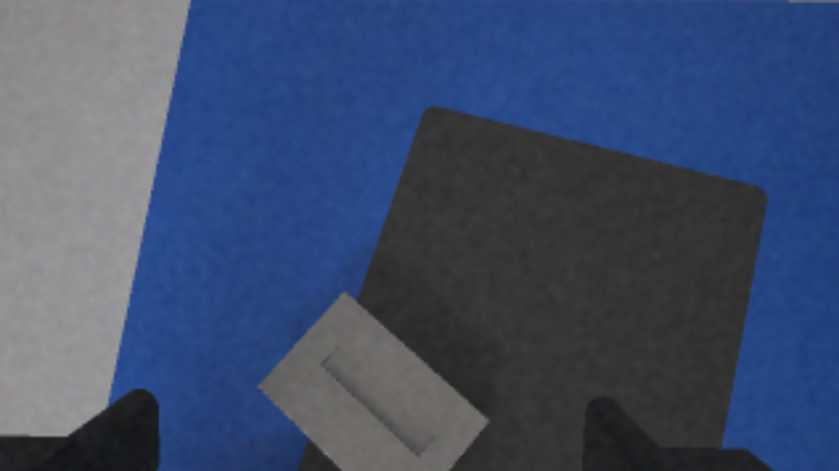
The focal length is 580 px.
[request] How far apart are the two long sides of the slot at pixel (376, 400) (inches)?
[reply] 0.7 inches
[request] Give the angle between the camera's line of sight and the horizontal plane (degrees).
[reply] 73 deg
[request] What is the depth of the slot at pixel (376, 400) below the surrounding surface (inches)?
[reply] 0.2 inches
